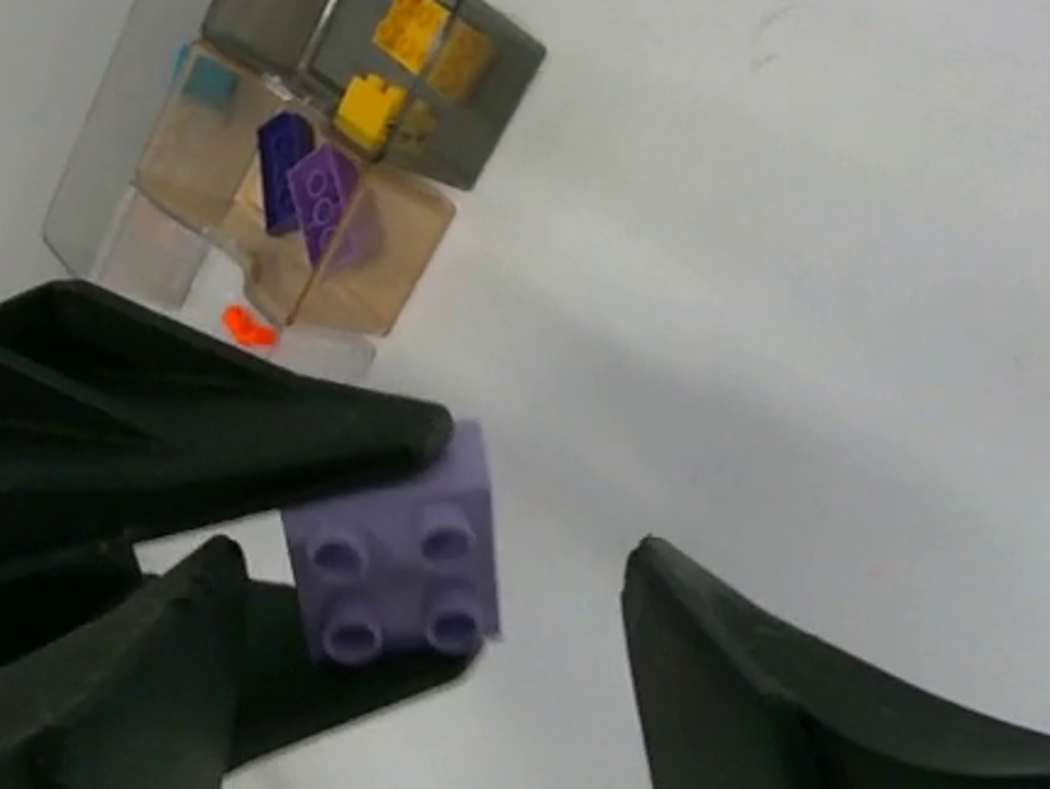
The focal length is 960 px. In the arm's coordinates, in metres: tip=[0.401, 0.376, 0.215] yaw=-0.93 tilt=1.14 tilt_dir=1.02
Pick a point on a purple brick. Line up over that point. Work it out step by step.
Purple brick: pixel (391, 563)
Spot straight below the gripper: (436, 560)
Gap right in the image ≈ -0.004 m
Gap up in the image ≈ -0.001 m
Image right, in the arm's axes = (cos(yaw), sin(yaw)) = (cos(-0.93), sin(-0.93)) = (0.598, -0.802)
Image up, in the arm's axes = (-sin(yaw), cos(yaw)) = (0.802, 0.598)
Move = gap right * image right + gap up * image up = -0.004 * (0.598, -0.802) + (-0.001) * (0.802, 0.598) = (-0.003, 0.003) m
Goal = tip + move = (0.401, 0.376) + (-0.003, 0.003) = (0.398, 0.379) m
Distance to move = sqrt((-0.003)^2 + 0.003^2) = 0.004 m
Lined up to begin with (within 0.02 m)? 0.004 < 0.02, so yes
